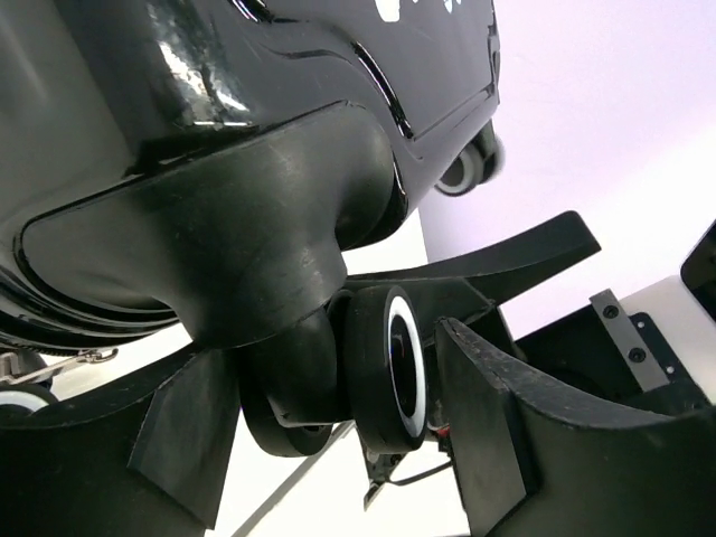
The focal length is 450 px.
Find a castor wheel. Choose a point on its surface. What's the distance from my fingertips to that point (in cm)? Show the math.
Where the fingertips would meet: pixel (339, 315), depth ≈ 14.9 cm
Castor wheel: pixel (384, 364), depth ≈ 12.1 cm
Forward = object depth - fingertip depth = 12.1 - 14.9 = -2.8 cm
Right of the fingertips ≈ 1.3 cm
Down from the fingertips ≈ 1.0 cm
Straight-line distance = √(forward² + right² + down²) = √((-2.8)² + 1.3² + 1.0²) = 3.2 cm
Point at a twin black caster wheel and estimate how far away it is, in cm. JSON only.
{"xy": [382, 391], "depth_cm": 12.1}
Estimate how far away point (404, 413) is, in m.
0.126
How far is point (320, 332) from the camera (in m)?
0.120
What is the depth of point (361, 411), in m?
0.123
